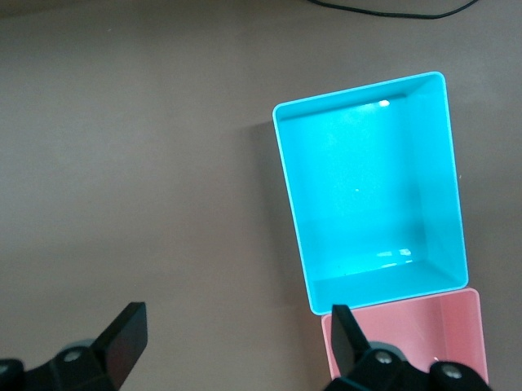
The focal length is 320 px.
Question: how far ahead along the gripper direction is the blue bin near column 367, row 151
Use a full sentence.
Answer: To be level with the blue bin near column 367, row 151, the gripper must still advance 38.5 cm.

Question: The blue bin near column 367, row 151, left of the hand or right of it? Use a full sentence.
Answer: The side of the gripper that the blue bin near column 367, row 151 is on is the right.

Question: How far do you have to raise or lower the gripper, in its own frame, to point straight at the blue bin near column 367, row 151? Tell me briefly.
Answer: Move the gripper 9.4 cm up.

